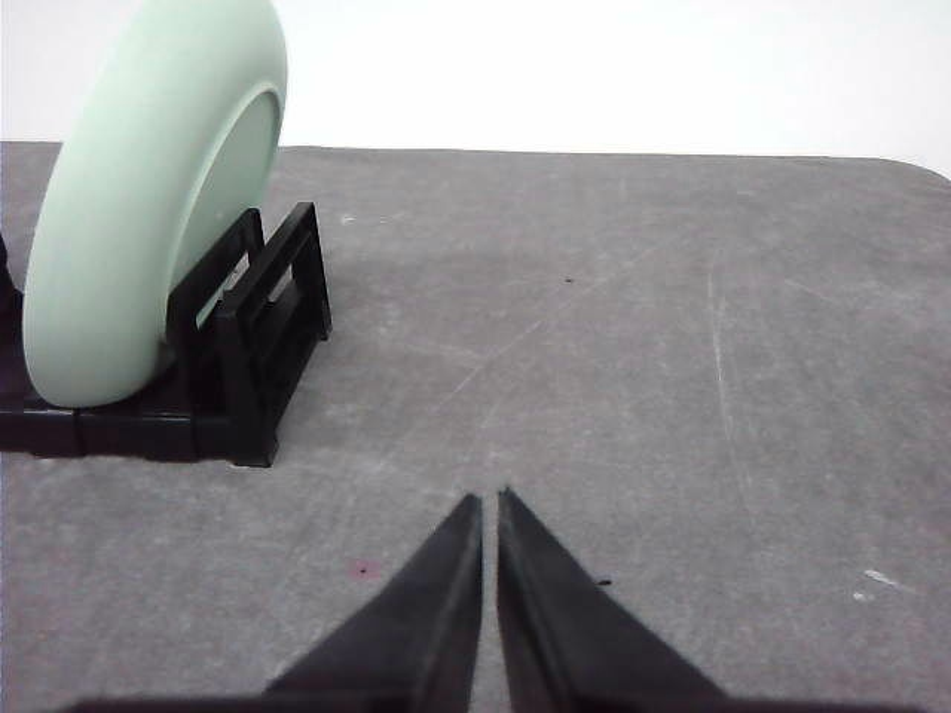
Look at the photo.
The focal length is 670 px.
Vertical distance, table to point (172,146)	140 millimeters
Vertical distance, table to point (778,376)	0 millimeters
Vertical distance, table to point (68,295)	100 millimeters
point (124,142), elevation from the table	144 millimeters
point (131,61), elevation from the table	166 millimeters
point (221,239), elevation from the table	83 millimeters
